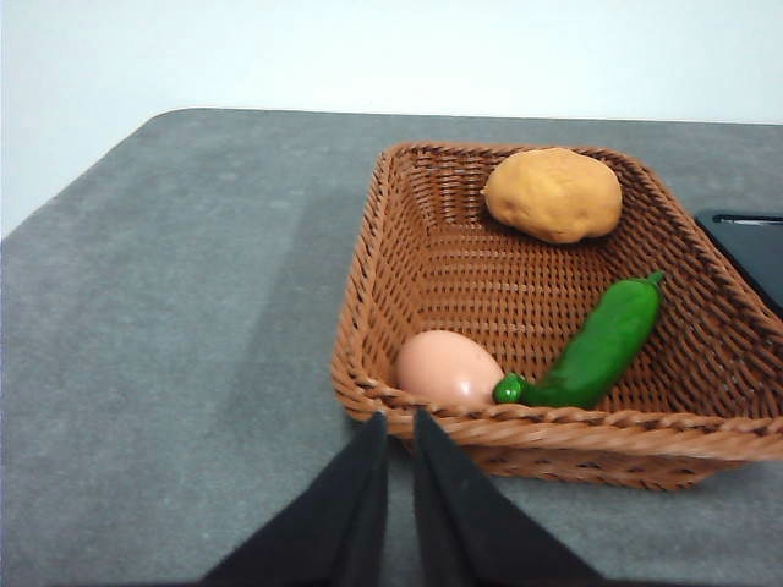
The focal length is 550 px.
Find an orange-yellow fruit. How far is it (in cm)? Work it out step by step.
Position in the image: (553, 195)
Opposite edges: (492, 171), (619, 218)
Size in the image = sqrt((619 - 492)**2 + (218 - 171)**2) = 135 px
Physical size ~ 9.4 cm
Depth = focal length * physical size / size in the image = 550 * 9.4 / 135 = 38.3 cm
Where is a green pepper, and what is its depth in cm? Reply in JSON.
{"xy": [600, 344], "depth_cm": 27.3}
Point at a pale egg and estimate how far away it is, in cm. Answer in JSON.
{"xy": [447, 368], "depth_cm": 24.4}
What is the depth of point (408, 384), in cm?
24.9
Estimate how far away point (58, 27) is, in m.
0.634
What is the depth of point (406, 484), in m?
0.248
